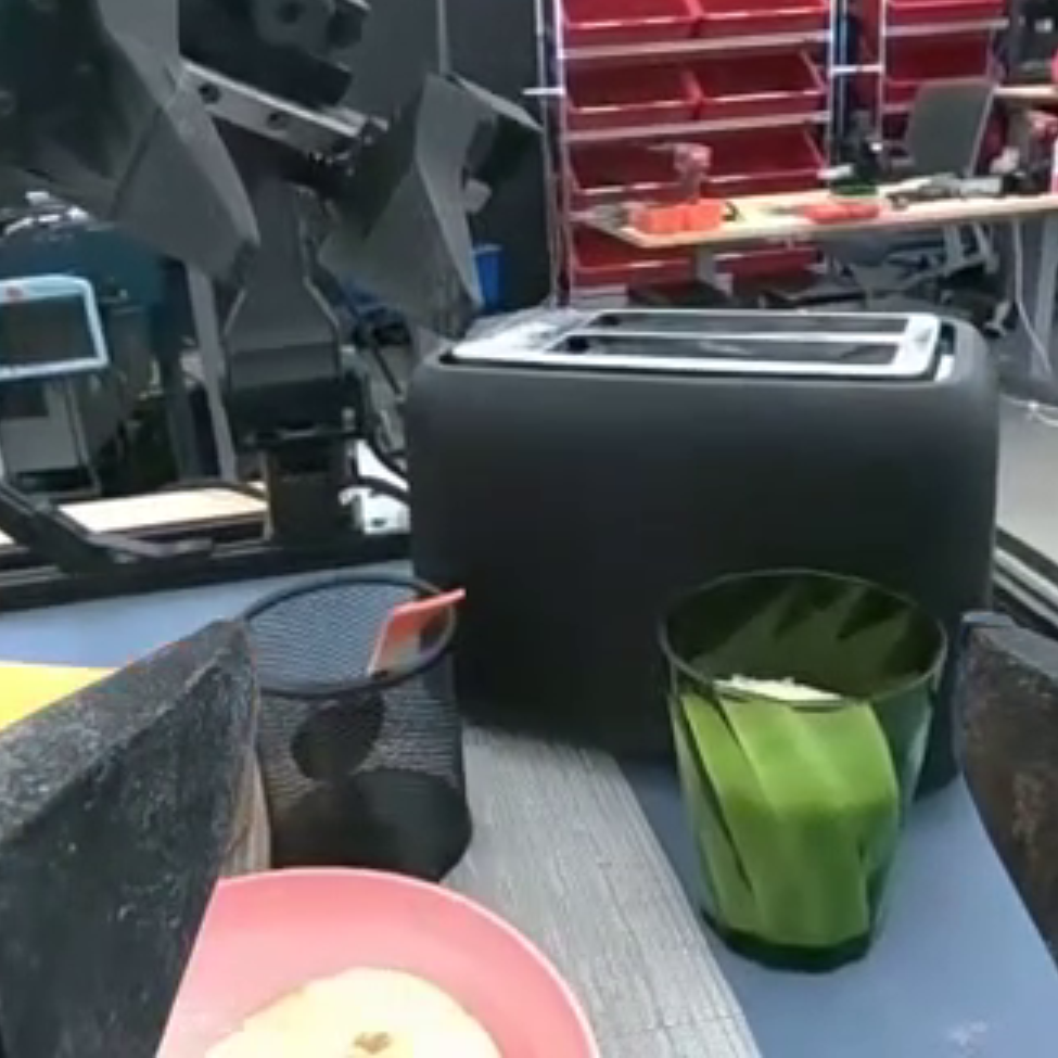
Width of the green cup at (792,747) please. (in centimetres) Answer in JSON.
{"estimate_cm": 7.4}
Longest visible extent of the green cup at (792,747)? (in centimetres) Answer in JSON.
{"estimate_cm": 13.2}
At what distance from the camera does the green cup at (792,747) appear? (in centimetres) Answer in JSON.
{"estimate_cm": 31.3}
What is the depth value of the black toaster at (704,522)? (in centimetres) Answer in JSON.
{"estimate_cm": 39.0}
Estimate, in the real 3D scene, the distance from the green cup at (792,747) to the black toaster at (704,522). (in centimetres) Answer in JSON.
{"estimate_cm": 10.1}
